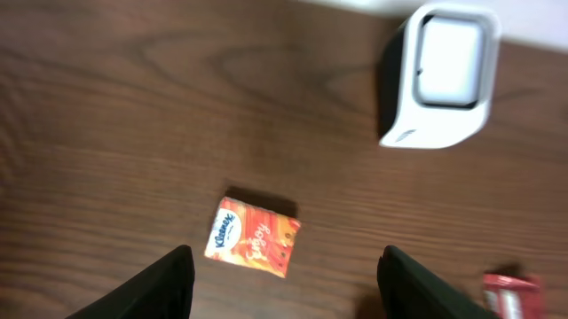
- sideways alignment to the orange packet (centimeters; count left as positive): 2.8
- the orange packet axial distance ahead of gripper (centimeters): 12.6
